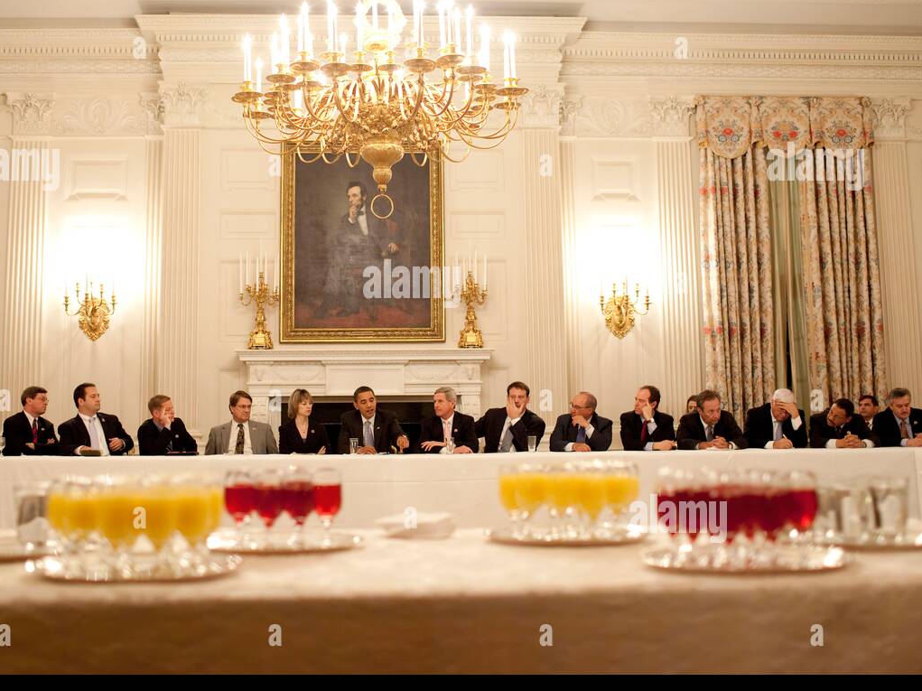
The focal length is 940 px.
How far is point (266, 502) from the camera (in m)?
1.674
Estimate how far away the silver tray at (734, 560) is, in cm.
141.2
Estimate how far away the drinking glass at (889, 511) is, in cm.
158.2
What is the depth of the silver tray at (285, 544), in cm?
167.2
